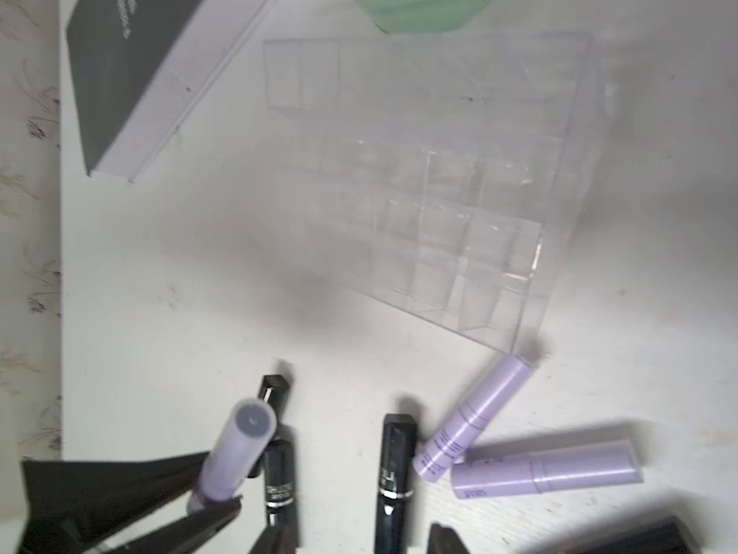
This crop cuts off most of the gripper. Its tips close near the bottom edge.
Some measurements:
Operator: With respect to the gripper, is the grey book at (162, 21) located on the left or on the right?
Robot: left
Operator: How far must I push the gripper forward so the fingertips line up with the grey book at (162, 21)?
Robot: 0.302 metres
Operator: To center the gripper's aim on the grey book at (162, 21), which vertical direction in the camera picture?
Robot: up
